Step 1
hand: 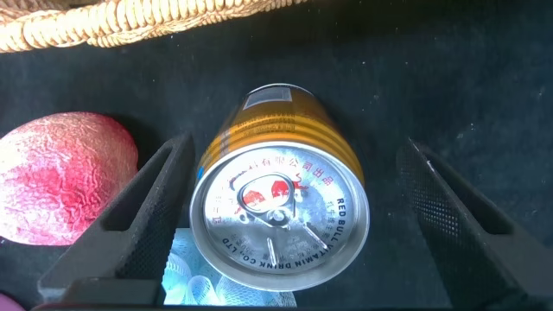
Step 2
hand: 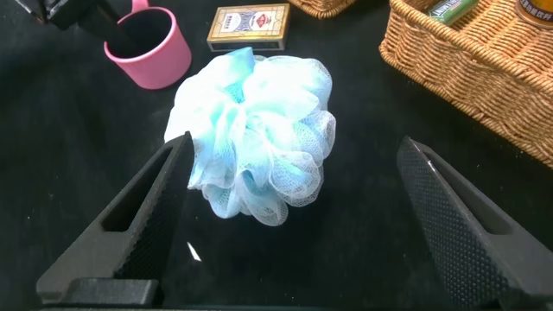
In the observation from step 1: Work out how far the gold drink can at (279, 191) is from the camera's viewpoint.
Around 89 millimetres
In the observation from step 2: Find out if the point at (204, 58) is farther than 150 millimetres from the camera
Yes
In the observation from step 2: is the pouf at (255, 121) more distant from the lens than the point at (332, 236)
No
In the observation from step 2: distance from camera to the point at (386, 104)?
Around 283 millimetres
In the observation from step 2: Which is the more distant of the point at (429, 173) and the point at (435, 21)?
The point at (435, 21)
